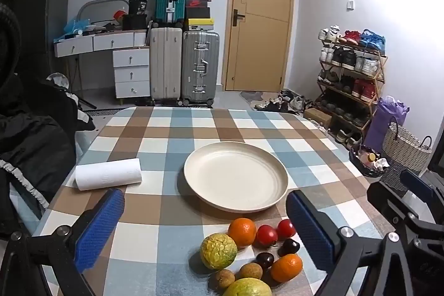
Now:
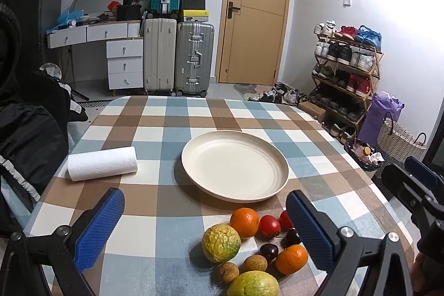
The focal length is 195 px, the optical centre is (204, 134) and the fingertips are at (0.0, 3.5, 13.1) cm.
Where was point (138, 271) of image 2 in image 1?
[139, 275]
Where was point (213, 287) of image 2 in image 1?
[210, 292]
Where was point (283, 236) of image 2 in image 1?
[279, 246]
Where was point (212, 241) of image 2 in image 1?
[209, 249]
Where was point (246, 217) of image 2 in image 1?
[243, 227]
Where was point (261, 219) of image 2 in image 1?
[259, 228]
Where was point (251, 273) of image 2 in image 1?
[245, 280]
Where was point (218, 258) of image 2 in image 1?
[214, 265]
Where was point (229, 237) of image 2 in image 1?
[225, 246]
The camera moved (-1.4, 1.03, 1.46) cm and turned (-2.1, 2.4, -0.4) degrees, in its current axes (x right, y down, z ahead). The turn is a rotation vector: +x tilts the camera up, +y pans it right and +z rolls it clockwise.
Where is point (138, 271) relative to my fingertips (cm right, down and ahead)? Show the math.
Same point in image 1: (139, 275)
Lens distortion: too large to triangulate
Estimated depth ≈ 20.4 cm
Right of the camera ≈ -9.1 cm
Down from the camera ≈ 18.6 cm
From the fingertips = (right, down, depth) − fingertips = (-9.1, 18.6, 20.4) − (0.0, 3.5, 13.1) = (-9.1, 15.1, 7.3) cm
Between the fingers? no
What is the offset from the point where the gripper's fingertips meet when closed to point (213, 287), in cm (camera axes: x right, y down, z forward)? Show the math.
Same point in image 1: (210, 292)
Lens distortion: too large to triangulate
Estimated depth ≈ 19.7 cm
Right of the camera ≈ 1.2 cm
Down from the camera ≈ 20.2 cm
From the fingertips = (right, down, depth) − fingertips = (1.2, 20.2, 19.7) − (0.0, 3.5, 13.1) = (1.2, 16.7, 6.6) cm
Between the fingers? no
